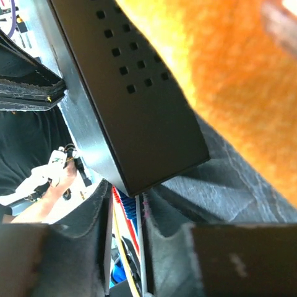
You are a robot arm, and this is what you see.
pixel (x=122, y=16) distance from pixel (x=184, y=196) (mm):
68
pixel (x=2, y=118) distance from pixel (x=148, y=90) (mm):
964
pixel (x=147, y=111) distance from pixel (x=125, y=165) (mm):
15
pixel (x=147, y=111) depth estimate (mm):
63
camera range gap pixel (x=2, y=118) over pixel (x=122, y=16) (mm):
793
